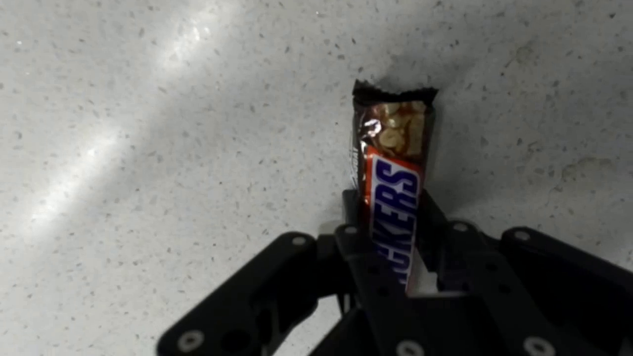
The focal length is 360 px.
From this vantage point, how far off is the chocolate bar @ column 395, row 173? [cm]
14.0 cm
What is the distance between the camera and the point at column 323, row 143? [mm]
170 mm
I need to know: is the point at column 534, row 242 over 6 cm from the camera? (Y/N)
Y
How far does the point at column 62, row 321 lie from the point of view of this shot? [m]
0.212 m
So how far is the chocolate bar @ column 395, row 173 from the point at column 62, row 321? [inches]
8.4 in
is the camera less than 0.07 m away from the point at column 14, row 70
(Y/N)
N
